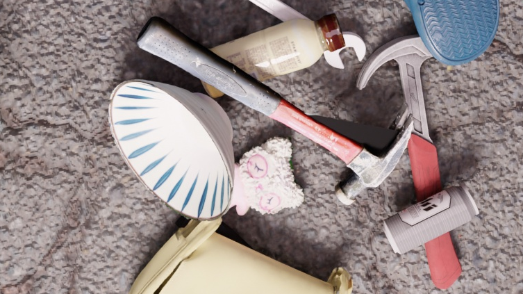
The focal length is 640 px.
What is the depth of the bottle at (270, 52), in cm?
70.8
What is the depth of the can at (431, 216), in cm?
74.4
